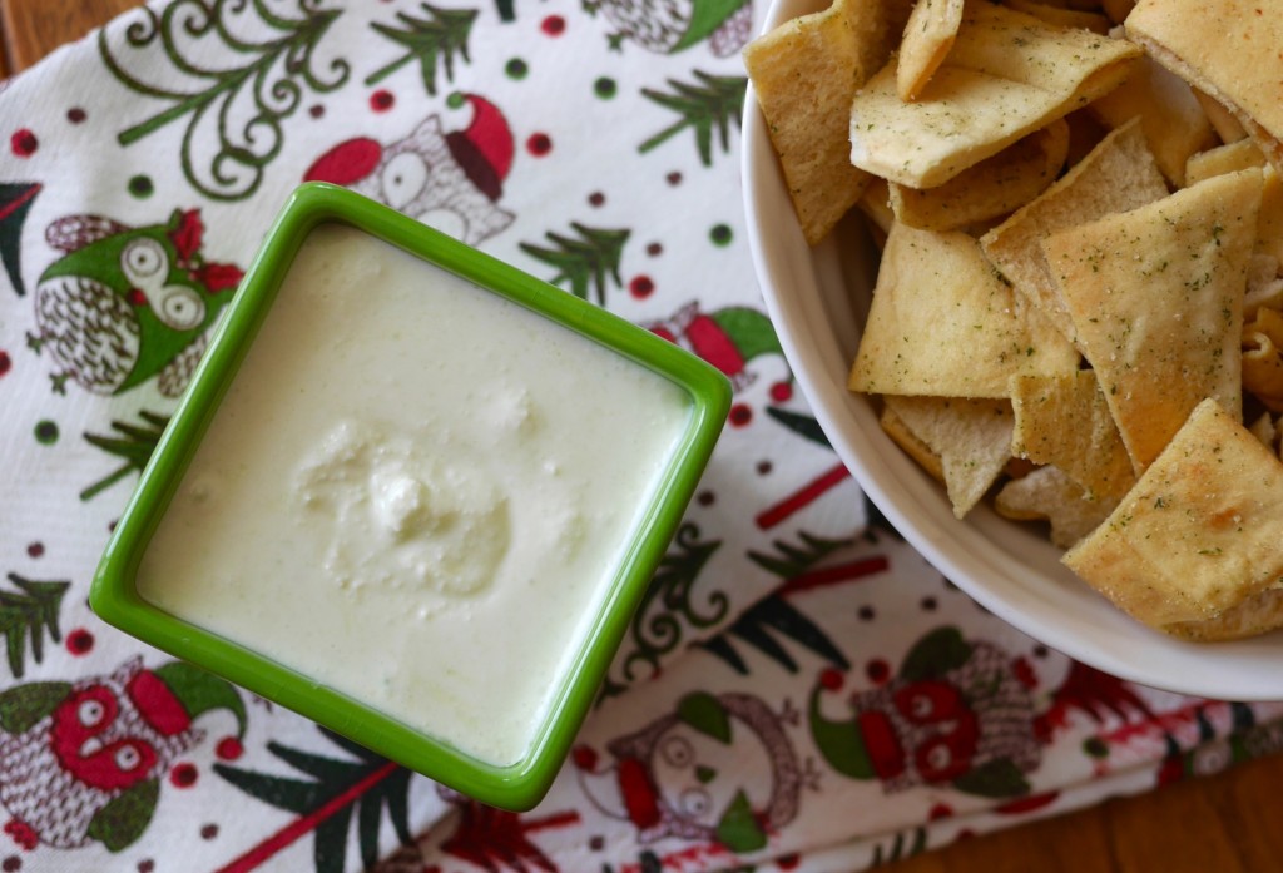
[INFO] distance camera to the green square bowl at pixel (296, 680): 0.36 meters
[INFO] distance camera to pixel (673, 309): 0.42 meters
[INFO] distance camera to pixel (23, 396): 0.41 meters
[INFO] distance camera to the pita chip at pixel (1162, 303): 0.35 meters
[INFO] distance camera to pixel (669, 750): 0.42 meters
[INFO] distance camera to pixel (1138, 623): 0.36 meters
